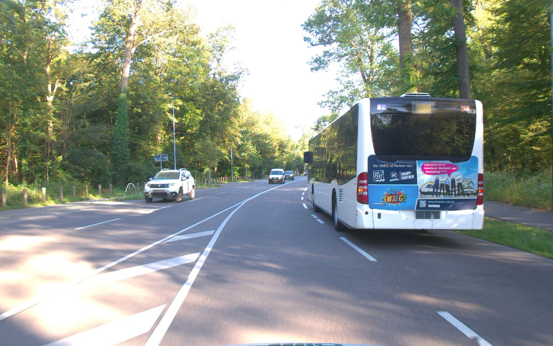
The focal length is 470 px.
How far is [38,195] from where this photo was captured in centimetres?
2552

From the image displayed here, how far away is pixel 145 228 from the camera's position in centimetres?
1311

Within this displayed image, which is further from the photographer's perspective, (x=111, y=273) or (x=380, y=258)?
(x=380, y=258)

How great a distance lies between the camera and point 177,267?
25.2 feet

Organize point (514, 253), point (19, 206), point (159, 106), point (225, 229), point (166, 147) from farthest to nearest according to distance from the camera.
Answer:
1. point (166, 147)
2. point (159, 106)
3. point (19, 206)
4. point (225, 229)
5. point (514, 253)

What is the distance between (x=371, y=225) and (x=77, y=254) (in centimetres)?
560

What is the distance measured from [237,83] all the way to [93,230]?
54667mm

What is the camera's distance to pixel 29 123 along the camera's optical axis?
1317 inches

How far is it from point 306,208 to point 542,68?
14.0 metres

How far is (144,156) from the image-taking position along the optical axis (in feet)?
174

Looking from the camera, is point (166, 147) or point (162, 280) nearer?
point (162, 280)

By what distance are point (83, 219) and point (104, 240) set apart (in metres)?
5.75

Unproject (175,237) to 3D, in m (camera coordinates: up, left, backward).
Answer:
(-1.54, 2.53, -11.10)

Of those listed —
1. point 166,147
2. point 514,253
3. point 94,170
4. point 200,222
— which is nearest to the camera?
point 514,253

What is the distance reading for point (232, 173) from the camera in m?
75.6

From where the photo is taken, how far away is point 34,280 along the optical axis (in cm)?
684

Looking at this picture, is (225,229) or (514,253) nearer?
(514,253)

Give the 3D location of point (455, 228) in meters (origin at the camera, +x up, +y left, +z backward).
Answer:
(-0.99, -3.11, -8.28)

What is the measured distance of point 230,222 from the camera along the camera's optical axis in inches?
571

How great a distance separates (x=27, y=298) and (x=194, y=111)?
176 feet

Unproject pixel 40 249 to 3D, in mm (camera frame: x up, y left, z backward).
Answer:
(-1556, 4933, -9538)

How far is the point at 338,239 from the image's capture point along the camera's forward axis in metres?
10.8

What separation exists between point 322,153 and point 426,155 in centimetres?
746
